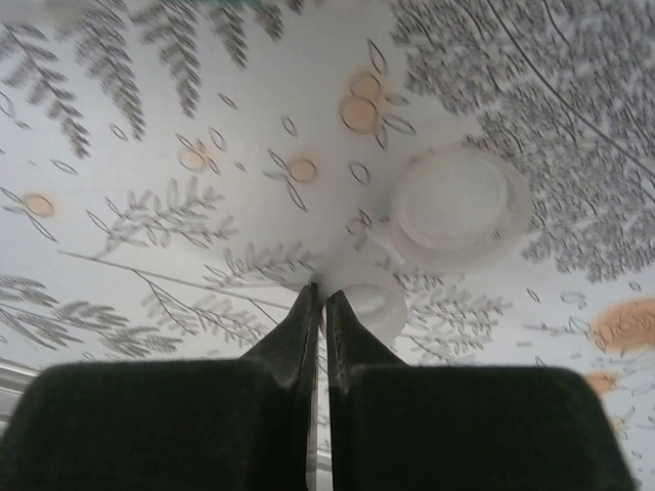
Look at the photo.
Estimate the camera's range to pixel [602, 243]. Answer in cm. Approximately 13.9 centimetres.
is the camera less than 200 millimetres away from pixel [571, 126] Yes.
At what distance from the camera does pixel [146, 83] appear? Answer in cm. Approximately 11.1 centimetres.
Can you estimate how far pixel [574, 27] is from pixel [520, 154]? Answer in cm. Approximately 3.5 centimetres.
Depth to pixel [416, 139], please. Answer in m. Approximately 0.120 metres.
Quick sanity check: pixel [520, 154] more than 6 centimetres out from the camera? Yes.
